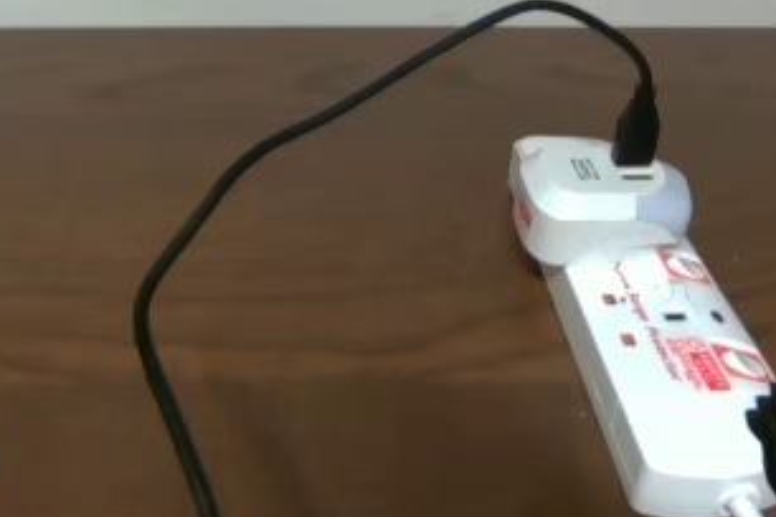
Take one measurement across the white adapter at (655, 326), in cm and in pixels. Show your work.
Actual size: about 15.2 cm
Edge pixels: (577, 139), (727, 499)
Size in pixels = sqrt((727 - 577)^2 + (499 - 139)^2) = 390 px
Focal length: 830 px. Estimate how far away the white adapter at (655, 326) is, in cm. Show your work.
Depth = focal length * actual size / size in pixels = 830 * 15.2 / 390 = 32.3 cm
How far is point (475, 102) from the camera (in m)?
0.519
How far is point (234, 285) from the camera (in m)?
0.369
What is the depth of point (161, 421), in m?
0.304
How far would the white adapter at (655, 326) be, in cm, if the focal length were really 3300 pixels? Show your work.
Depth = focal length * actual size / size in pixels = 3300 * 15.2 / 390 = 128.6 cm
